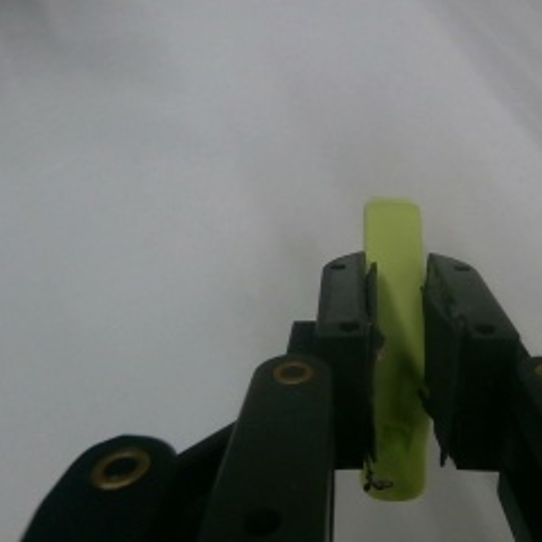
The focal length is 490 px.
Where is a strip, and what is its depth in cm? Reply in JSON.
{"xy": [394, 339], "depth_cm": 8.9}
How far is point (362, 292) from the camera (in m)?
0.09
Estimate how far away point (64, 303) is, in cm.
14.7
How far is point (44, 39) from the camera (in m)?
0.18
